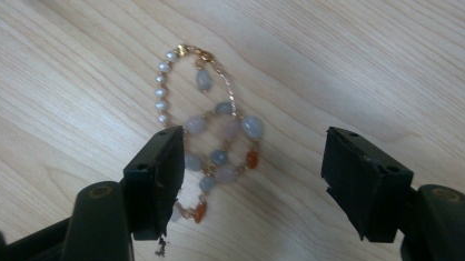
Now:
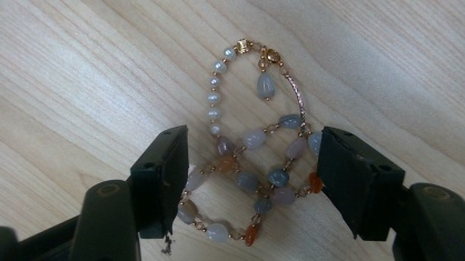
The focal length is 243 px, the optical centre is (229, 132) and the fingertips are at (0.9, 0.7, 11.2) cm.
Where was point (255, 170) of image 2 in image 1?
[198, 151]
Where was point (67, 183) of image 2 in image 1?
[34, 178]
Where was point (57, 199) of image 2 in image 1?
[25, 193]
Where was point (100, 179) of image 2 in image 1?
[66, 172]
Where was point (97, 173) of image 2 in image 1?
[62, 166]
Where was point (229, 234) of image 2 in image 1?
[181, 214]
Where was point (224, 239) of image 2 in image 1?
[176, 219]
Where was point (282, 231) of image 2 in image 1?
[226, 208]
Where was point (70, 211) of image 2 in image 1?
[37, 204]
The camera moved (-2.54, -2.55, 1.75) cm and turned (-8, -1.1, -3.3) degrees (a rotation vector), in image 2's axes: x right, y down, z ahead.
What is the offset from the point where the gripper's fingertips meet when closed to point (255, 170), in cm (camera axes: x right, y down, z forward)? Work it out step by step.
Same point in image 1: (198, 151)
Lens distortion: small
With the camera's turn undone = (198, 151) rotated by (8, 1.1, 3.3) degrees = (203, 115)
Parallax in y = 115 − 170 = -55 px
Pixels from centre = 115 − 132 = -17 px
Depth = (focal length × move down − pixels from centre × move ahead) ÷ parallax = (243 × (-2.55) − (-17) × 1.75) ÷ (-55) = (-619.65 − (-29.75)) ÷ (-55) = -589.9 ÷ (-55) = 10.7 cm
Right of the camera = (x − centre x) × depth ÷ focal length = (255 − 229) × 10.7 ÷ 243 = 1.1 cm
Down from the camera = (y − centre y) × depth ÷ focal length = (170 − 132) × 10.7 ÷ 243 = 1.7 cm
From the fingertips = (right, down, depth) − fingertips = (1.1, 1.7, 10.7) − (0.9, 0.7, 11.2) = (0.2, 1.0, -0.5) cm
Between the fingers? yes
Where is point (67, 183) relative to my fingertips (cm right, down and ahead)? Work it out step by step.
Same point in image 1: (34, 178)
Lens distortion: small
With the camera's turn undone = (34, 178) rotated by (8, 1.1, 3.3) degrees = (43, 132)
Parallax in y = 132 − 183 = -51 px
Pixels from centre = 132 − 132 = 0 px
Depth = (focal length × move down − pixels from centre × move ahead) ÷ parallax = (243 × (-2.55) − 0 × 1.75) ÷ (-51) = (-619.65 − 0) ÷ (-51) = -619.65 ÷ (-51) = 12.2 cm
Right of the camera ≈ -8.3 cm
Down from the camera ≈ 2.6 cm
From the fingertips = (right, down, depth) − fingertips = (-8.3, 2.6, 12.2) − (0.9, 0.7, 11.2) = (-9.2, 1.9, 1.0) cm
Between the fingers? no
